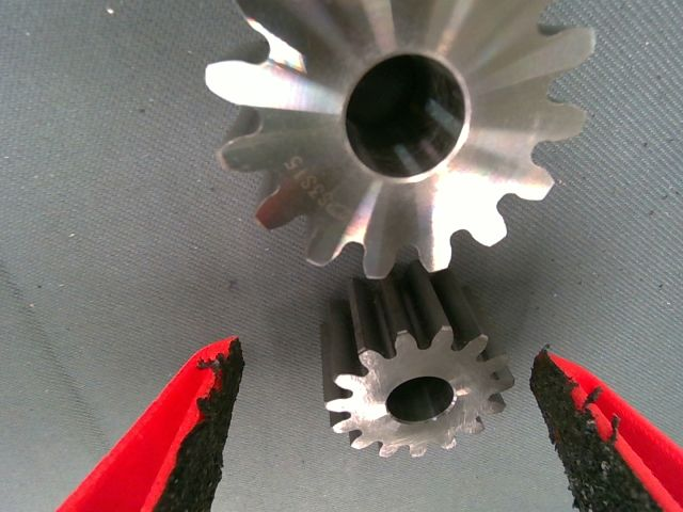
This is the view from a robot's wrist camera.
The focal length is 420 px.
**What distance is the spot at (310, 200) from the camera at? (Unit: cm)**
6.1 centimetres

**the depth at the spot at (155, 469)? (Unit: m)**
0.063 metres

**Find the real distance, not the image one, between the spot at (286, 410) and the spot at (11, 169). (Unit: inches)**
3.7 inches

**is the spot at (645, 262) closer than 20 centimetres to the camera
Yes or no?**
Yes

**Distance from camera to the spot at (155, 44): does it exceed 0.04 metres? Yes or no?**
Yes

